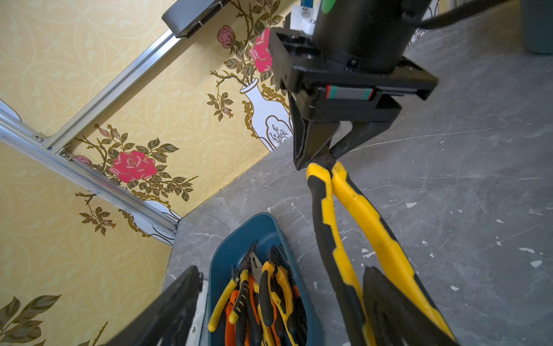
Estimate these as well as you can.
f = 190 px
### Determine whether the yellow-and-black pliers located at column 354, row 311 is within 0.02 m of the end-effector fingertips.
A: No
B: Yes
A

